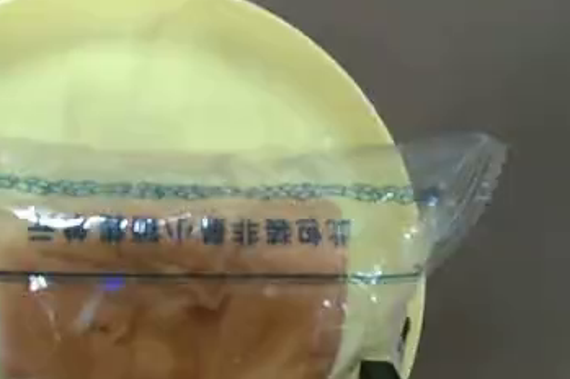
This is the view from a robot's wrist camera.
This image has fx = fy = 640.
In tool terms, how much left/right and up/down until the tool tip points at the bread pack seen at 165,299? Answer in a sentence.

The offset is 0.0 in to the left and 1.0 in up.

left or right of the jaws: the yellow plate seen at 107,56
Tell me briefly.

Going by the photo, left.

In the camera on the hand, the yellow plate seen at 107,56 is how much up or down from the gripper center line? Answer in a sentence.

Moving 3.1 in up aligns it.

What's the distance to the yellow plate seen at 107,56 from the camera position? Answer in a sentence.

Its depth is about 8.1 in.

